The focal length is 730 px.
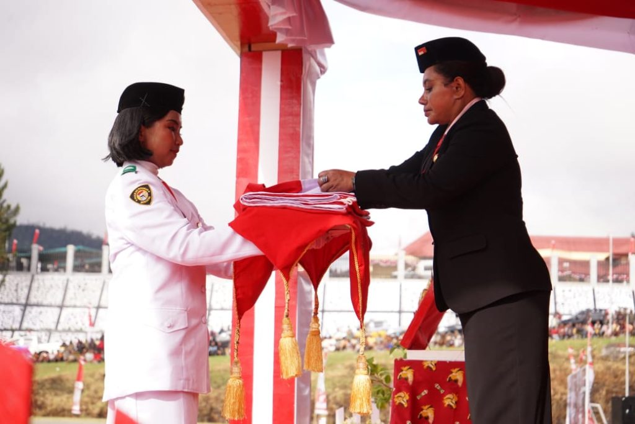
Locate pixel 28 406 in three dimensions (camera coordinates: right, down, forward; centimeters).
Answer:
(-29, 19, 73)

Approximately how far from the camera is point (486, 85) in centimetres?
235

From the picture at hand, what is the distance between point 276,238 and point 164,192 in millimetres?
387

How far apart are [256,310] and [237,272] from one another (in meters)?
1.35

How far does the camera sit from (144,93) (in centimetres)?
240

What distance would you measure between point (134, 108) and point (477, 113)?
1100 millimetres

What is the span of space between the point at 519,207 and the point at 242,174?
2.04m

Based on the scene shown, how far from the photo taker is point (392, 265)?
7.60 meters

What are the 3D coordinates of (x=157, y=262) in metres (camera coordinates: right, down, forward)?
(-0.49, 0.15, 2.24)

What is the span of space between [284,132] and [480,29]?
1.17 metres

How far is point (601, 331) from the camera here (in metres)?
7.32

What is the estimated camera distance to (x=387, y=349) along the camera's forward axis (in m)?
7.61

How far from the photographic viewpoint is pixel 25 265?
7.66 m

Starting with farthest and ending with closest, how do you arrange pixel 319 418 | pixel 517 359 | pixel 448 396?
1. pixel 319 418
2. pixel 448 396
3. pixel 517 359

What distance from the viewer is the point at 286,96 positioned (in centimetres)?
397

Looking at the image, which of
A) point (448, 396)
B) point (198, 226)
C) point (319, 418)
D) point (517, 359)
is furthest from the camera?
point (319, 418)

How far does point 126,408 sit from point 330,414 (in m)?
5.94

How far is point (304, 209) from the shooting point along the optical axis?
7.68ft

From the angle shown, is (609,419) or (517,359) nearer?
(517,359)

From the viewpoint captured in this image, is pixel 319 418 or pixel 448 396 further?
pixel 319 418

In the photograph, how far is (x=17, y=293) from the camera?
7.63 m

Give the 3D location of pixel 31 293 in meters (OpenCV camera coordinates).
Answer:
(-2.99, 0.86, 7.66)

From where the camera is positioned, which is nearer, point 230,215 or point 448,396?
point 448,396
